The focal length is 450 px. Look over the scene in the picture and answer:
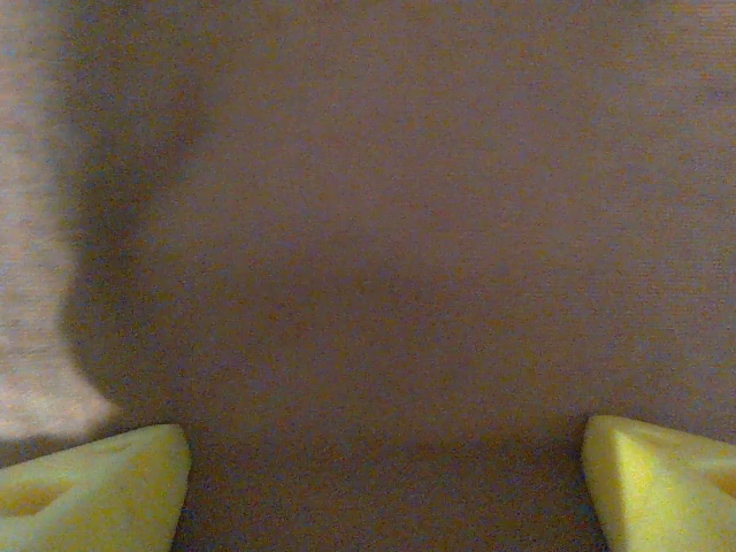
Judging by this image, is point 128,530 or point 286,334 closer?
point 128,530

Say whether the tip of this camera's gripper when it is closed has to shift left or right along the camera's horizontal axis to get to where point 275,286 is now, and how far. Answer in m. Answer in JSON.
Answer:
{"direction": "left", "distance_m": 0.023}

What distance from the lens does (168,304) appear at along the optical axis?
9.8 centimetres

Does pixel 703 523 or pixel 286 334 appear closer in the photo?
pixel 703 523

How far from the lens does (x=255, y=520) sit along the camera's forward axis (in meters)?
0.094

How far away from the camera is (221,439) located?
9.6 centimetres

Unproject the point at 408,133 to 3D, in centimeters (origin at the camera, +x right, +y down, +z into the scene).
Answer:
(0.8, -3.1, 9.9)

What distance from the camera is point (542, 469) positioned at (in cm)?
9.4

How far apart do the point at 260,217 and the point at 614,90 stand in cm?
8.4

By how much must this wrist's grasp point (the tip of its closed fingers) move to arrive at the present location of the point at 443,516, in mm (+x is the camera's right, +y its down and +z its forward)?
(13, 15, 1)

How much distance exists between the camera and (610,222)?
99 millimetres

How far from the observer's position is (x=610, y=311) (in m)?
0.097

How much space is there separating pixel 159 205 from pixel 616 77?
4.22 inches

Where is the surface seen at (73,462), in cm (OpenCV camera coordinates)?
(-5.0, 3.1, 7.4)

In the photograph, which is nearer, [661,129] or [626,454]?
[626,454]

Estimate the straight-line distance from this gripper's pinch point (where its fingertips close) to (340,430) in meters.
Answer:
0.009

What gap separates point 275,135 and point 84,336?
0.061 meters

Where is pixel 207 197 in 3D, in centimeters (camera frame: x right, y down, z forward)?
(-3.7, -1.8, 10.0)

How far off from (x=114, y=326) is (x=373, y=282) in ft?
0.189

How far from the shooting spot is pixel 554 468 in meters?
0.094

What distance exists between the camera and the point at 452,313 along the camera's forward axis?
3.86 inches

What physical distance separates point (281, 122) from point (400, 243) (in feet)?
0.124

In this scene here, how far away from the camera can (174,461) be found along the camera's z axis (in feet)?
0.288

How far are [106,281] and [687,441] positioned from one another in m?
0.118
